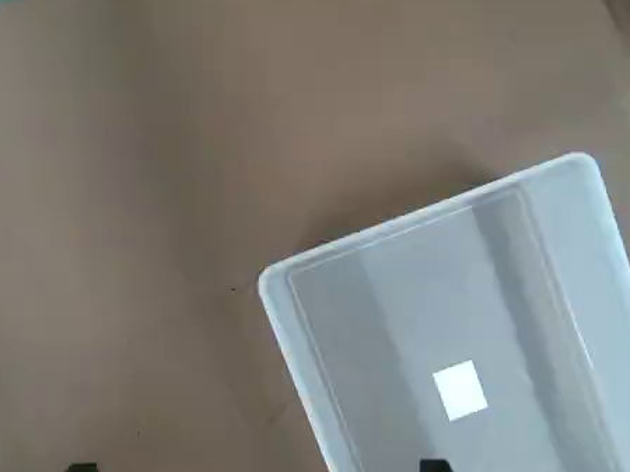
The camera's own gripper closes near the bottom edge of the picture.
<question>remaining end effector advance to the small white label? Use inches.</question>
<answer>12.1 in</answer>
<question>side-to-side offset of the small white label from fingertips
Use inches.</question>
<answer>Right 6.0 in</answer>
